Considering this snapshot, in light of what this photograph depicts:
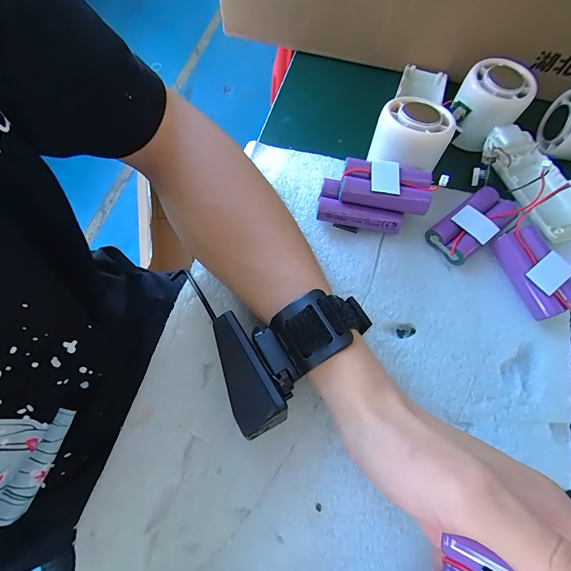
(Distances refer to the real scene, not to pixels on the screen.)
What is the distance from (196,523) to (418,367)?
0.554 ft

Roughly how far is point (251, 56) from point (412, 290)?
5.436ft

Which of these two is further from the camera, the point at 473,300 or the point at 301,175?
the point at 301,175

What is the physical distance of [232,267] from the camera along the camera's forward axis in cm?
20.4

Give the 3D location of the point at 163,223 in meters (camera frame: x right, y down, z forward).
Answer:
(-0.417, -0.214, 1.124)

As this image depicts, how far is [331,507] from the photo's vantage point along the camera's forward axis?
7.68 inches

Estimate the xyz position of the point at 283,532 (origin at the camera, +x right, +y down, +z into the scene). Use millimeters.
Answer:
(-1, 142, 189)

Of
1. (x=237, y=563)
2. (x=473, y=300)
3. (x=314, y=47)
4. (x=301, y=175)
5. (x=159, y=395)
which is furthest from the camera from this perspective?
(x=314, y=47)

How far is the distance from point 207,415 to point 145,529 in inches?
2.60

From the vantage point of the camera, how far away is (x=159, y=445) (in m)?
0.202

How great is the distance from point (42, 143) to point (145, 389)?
6.16 inches

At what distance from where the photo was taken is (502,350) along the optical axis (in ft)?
0.766

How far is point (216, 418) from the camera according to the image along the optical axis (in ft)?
0.693

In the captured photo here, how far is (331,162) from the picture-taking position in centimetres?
29.5

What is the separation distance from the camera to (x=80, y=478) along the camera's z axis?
0.302 meters

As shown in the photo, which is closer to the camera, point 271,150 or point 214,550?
point 214,550

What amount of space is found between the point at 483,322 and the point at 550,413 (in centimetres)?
6.9

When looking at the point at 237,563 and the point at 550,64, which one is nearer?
the point at 237,563

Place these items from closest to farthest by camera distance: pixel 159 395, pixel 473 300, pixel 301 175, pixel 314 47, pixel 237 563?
pixel 237 563 → pixel 159 395 → pixel 473 300 → pixel 301 175 → pixel 314 47

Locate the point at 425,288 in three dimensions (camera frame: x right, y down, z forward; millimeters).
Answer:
(106, 2, 249)

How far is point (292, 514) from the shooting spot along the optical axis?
0.193 metres

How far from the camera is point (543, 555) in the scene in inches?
3.94
